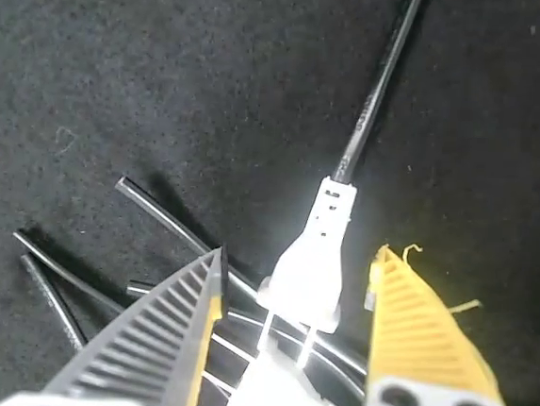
Comparing the spot at pixel (499, 245) with the spot at pixel (418, 376), the nearer to the camera is the spot at pixel (418, 376).
The range from the camera to the spot at pixel (135, 317) is 10 centimetres.
Seen from the camera, the white socket at (267, 393) lies at a depth of 12 centimetres.
The estimated depth of the spot at pixel (178, 296) from the camera is 10 centimetres.
